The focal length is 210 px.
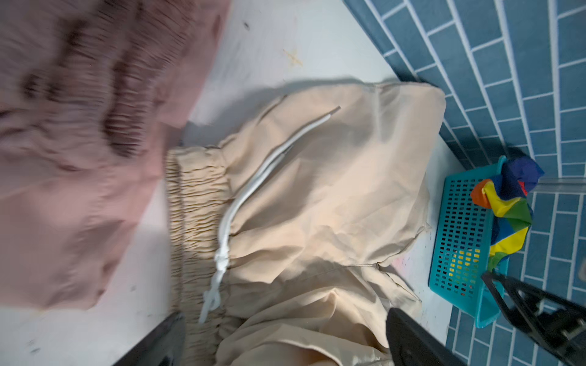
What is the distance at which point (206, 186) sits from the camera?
184 millimetres

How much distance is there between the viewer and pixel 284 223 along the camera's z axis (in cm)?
19.9

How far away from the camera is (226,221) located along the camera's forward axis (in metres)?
0.184

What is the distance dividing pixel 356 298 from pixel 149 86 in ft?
1.029

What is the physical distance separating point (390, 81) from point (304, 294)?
1.235 feet

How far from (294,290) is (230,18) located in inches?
11.23

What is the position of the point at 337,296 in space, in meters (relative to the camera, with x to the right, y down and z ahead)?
(0.070, 0.122, 0.274)

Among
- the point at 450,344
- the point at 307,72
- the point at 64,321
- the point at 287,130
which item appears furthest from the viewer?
the point at 450,344

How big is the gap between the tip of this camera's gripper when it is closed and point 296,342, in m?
0.123

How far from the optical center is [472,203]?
1.602 ft

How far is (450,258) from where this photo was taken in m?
0.507

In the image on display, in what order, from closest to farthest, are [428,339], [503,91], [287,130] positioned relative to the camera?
[428,339], [287,130], [503,91]

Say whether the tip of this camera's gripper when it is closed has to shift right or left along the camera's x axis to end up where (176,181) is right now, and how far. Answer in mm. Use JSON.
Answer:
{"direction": "left", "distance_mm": 93}

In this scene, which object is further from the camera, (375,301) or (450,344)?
(450,344)

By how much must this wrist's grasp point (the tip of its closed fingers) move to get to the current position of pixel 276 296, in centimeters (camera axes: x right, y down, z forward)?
(-0.9, 5.5, 14.4)

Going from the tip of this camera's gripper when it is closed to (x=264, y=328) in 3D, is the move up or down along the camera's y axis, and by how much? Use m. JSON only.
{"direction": "down", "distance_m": 0.068}

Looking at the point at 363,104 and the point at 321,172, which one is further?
the point at 363,104

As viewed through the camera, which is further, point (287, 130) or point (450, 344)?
point (450, 344)

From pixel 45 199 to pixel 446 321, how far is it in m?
0.922

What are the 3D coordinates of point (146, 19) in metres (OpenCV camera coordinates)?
(-0.099, -0.121, 0.148)

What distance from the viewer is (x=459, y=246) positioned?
19.49 inches

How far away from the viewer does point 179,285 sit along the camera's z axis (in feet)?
0.603

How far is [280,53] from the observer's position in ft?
0.780

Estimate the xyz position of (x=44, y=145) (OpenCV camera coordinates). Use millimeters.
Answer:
(-133, -28, 113)

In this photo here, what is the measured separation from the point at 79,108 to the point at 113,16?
0.062 meters

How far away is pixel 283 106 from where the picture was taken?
0.767 feet

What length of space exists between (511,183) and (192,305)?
0.625 metres
